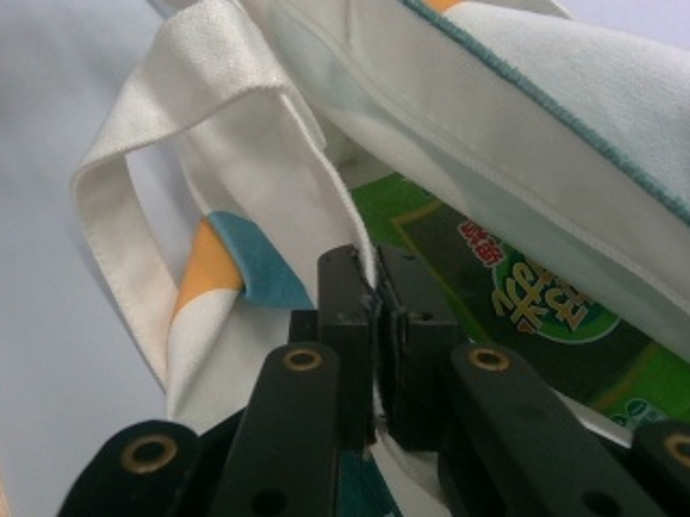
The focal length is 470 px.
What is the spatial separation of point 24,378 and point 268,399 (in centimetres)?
17.9

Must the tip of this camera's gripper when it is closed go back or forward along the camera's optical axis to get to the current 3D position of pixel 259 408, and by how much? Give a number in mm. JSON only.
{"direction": "back", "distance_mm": 52}

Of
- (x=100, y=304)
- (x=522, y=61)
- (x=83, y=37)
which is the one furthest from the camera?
(x=83, y=37)

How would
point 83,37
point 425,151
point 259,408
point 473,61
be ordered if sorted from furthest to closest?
point 83,37 → point 425,151 → point 473,61 → point 259,408

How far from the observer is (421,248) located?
0.599ft

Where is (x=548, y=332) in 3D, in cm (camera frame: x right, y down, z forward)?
(7.4, 2.7, 17.3)

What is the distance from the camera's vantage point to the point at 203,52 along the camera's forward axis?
116 mm

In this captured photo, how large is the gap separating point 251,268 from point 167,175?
0.088 metres

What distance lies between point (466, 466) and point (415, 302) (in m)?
0.027

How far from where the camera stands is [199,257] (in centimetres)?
18.5

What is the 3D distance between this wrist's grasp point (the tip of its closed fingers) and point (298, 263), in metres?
0.038

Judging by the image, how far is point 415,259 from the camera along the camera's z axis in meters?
0.099

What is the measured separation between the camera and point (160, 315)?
193 millimetres

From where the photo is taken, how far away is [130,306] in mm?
190

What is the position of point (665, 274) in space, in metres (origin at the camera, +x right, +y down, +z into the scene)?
(0.068, 0.003, 0.102)

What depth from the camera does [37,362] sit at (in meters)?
0.191

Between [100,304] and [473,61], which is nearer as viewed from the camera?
[473,61]

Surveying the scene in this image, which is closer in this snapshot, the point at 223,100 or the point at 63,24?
the point at 223,100

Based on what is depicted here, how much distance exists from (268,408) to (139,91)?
115mm

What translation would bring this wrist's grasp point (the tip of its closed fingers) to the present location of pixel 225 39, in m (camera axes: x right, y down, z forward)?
(-0.034, -0.061, 0.002)

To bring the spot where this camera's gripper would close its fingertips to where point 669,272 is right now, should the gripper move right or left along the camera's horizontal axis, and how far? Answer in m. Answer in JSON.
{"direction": "right", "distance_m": 0.064}

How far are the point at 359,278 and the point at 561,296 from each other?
0.389ft

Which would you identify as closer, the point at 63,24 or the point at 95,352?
the point at 95,352

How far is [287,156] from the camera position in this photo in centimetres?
13.3

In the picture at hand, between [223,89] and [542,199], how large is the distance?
8.0cm

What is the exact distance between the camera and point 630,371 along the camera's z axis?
16.6 centimetres

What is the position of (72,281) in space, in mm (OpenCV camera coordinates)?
(-124, 10, 207)
